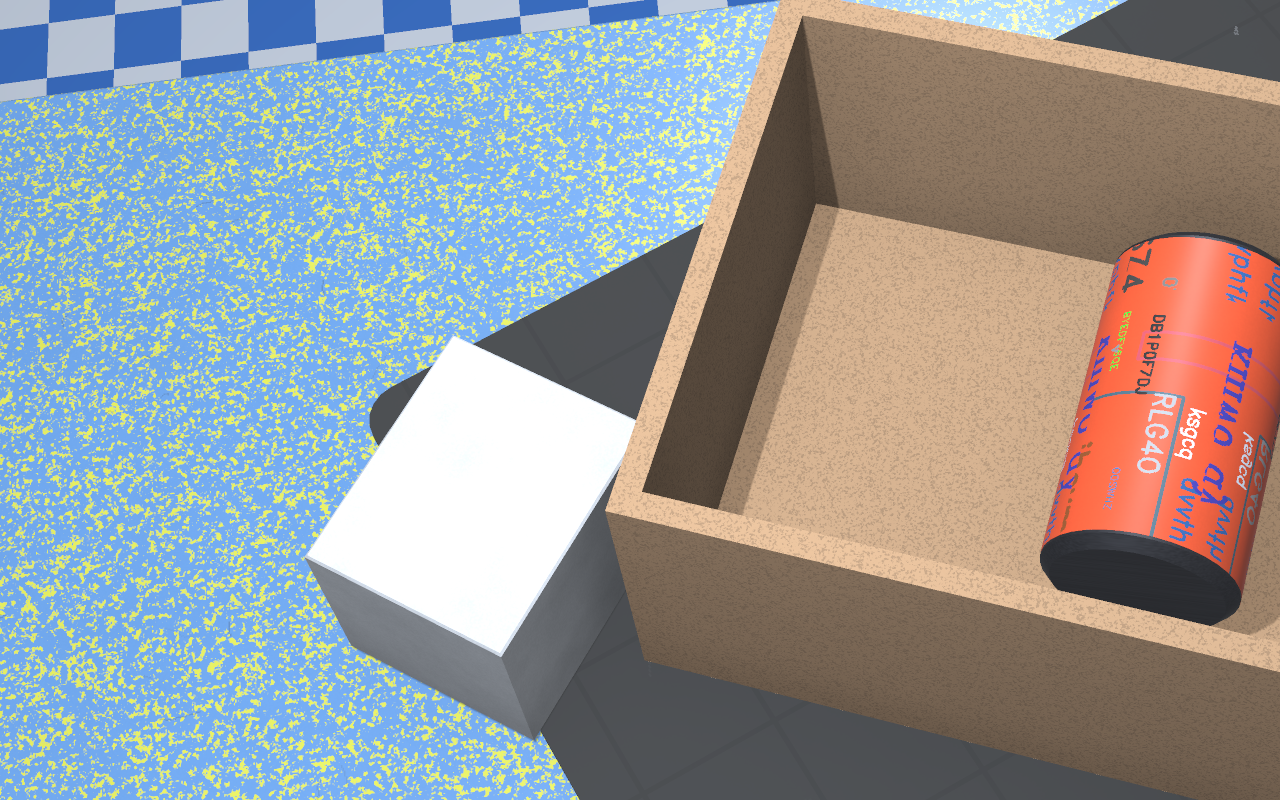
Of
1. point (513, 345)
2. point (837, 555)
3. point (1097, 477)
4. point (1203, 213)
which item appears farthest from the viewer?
point (513, 345)

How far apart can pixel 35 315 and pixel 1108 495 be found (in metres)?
0.416

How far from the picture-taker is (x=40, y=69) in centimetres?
188.7

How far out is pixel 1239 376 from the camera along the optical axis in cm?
81.9

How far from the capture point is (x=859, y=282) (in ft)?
3.020

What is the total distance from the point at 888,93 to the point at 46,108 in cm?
35.3

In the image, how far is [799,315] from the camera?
91.7cm

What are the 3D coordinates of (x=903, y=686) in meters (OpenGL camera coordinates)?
(0.085, -0.093, -0.810)

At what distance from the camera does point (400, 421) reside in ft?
2.717

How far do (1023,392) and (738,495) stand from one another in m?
0.108

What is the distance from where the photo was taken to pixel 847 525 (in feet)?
2.871

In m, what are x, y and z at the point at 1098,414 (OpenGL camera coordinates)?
(0.151, -0.005, -0.824)

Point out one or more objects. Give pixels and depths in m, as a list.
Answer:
- box (481, 537): 0.805 m

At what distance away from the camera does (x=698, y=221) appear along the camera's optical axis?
94.6cm

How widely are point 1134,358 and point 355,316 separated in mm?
295

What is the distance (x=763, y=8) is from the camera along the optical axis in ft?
3.247

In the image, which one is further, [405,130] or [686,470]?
[405,130]

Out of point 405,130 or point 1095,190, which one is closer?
point 1095,190
